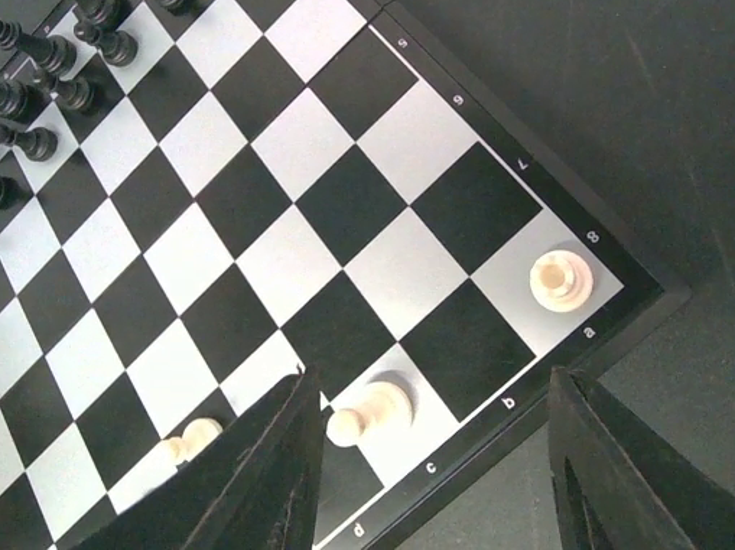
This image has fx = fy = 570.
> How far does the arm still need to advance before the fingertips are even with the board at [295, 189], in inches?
The axial distance from the jaws to the board at [295, 189] is 4.5 in.
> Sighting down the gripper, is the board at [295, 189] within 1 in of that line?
No.
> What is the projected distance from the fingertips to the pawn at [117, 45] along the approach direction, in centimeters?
Along where the gripper points, the separation between its tips and the pawn at [117, 45] is 17.2 cm.
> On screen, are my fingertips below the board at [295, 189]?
Yes.
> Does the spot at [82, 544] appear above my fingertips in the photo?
No.
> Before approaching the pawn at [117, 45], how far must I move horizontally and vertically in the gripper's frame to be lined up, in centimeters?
The sideways and vertical offset from the gripper's axis to the pawn at [117, 45] is 13.5 cm to the left and 2.8 cm up.
